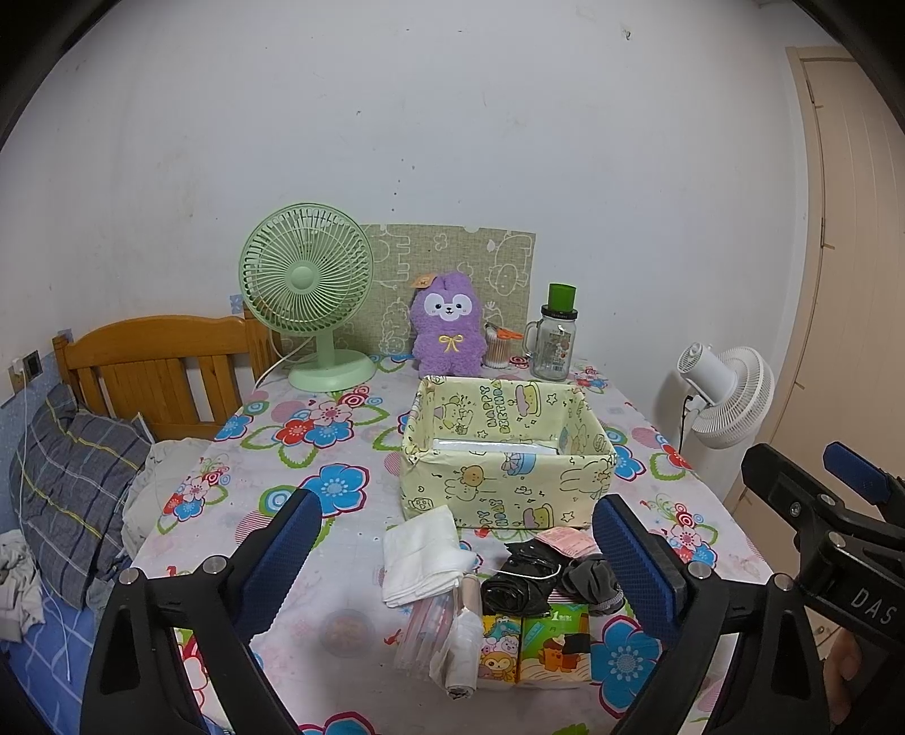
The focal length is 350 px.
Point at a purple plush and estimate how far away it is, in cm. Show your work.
Pixel: (451, 345)
Edge pixels: (415, 328), (481, 322)
Span in the image = sqrt((481 - 415)^2 + (328 - 322)^2) = 66 px
True span: about 12.6 cm
Distance = focal length * true span / span in the image = 350 * 12.6 / 66 = 66.8 cm
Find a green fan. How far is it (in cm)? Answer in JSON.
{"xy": [306, 264], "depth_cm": 44.7}
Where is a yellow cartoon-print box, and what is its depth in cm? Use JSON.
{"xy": [488, 488], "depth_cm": 30.0}
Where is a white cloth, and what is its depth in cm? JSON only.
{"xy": [425, 560], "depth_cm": 25.1}
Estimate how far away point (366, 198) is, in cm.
61.0
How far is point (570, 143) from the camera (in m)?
0.58
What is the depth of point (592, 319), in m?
0.78
